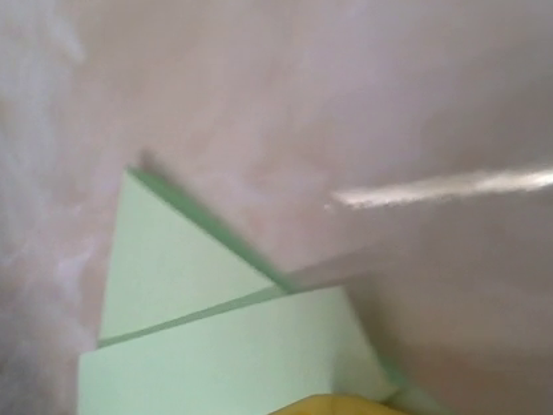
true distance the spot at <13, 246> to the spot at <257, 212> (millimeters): 108
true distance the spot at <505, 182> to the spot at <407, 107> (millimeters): 18
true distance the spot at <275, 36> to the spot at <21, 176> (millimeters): 104
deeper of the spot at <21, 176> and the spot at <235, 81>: spot at <21, 176>
